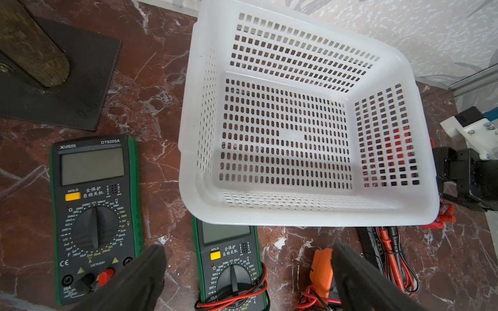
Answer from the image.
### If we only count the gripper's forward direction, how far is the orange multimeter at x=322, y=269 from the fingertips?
The orange multimeter at x=322, y=269 is 0.087 m ahead.

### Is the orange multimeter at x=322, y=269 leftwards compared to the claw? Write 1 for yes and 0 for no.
0

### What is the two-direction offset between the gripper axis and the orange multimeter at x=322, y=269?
It's 0.104 m to the right and 0.155 m down.

